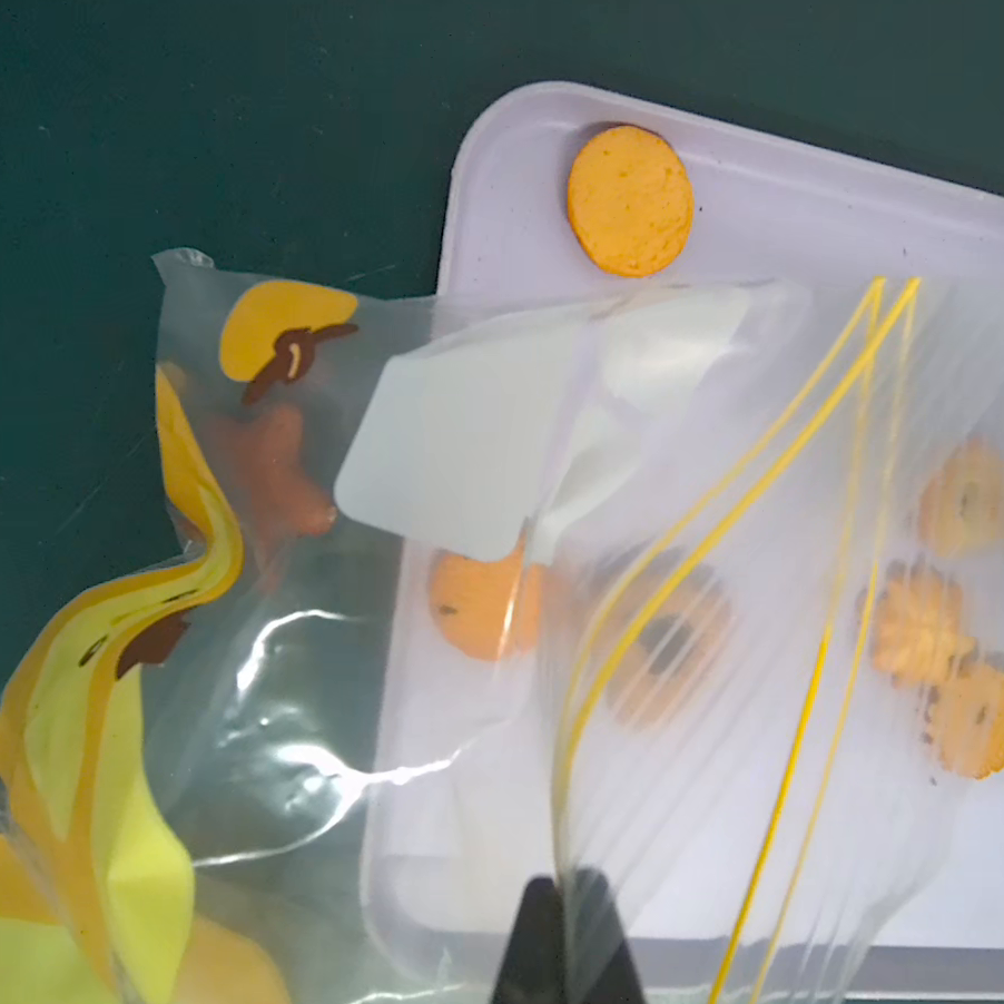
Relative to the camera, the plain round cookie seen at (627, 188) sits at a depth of 24 centimeters.
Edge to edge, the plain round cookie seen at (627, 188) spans 4 centimeters.
